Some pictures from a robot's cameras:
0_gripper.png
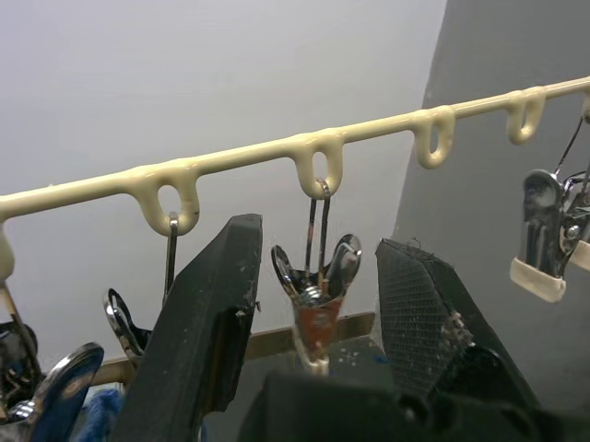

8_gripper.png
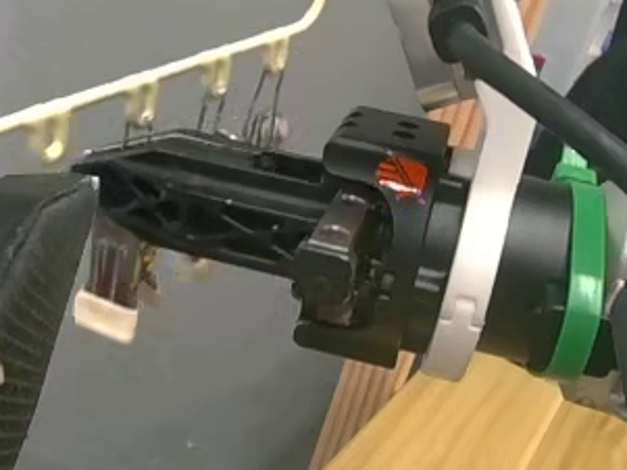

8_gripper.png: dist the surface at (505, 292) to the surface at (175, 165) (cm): 8.7
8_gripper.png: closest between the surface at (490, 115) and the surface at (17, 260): surface at (17, 260)
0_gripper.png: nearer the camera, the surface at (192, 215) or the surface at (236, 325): surface at (236, 325)
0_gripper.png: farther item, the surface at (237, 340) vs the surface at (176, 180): surface at (176, 180)
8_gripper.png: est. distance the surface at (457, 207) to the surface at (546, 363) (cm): 4.3
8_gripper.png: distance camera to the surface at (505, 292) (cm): 19.4
